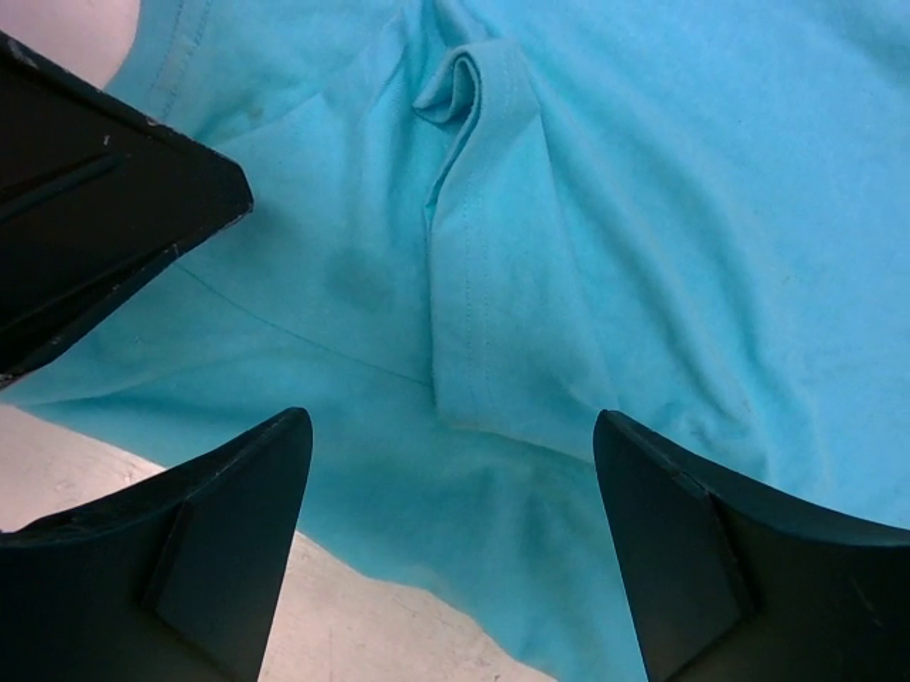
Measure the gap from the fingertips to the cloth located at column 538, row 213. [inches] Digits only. 3.2
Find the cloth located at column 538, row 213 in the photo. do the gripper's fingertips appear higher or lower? lower
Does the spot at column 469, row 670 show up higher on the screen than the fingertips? no
